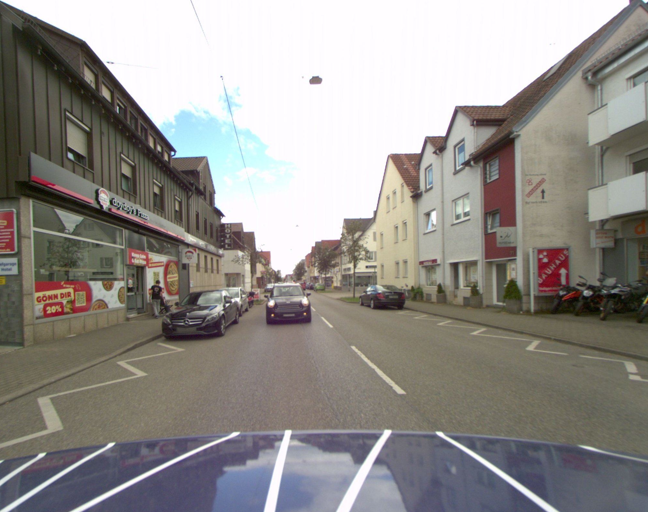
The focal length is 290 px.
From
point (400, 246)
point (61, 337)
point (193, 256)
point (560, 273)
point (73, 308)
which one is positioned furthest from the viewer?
point (400, 246)

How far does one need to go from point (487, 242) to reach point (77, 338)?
55.9ft

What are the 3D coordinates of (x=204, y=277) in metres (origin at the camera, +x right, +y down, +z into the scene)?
(-9.35, 1.64, 21.83)

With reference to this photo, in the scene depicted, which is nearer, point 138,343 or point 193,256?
point 138,343

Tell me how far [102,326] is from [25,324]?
303cm

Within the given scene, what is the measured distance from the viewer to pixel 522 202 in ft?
42.8

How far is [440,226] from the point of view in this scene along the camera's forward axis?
19.3m

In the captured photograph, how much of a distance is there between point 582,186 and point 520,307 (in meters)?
5.28

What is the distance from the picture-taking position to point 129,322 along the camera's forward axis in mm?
10750

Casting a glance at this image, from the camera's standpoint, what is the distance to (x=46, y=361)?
18.5 feet

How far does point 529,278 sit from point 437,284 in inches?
297

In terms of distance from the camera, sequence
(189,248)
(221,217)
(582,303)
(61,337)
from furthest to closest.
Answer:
1. (221,217)
2. (189,248)
3. (582,303)
4. (61,337)

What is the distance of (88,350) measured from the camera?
22.0 feet

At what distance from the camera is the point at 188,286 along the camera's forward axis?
59.1 ft

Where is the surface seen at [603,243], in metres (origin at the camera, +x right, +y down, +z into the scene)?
(10.10, -0.36, 12.27)

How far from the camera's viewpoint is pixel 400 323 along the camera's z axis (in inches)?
480

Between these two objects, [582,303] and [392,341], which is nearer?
[392,341]

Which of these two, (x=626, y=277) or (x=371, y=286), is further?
(x=371, y=286)

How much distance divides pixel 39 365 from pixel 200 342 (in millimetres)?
3773

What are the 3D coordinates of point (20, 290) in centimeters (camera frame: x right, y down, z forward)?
(-736, 82, 624)

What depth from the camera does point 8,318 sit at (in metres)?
6.12

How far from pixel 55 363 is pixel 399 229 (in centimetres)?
2311

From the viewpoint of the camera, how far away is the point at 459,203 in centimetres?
1822
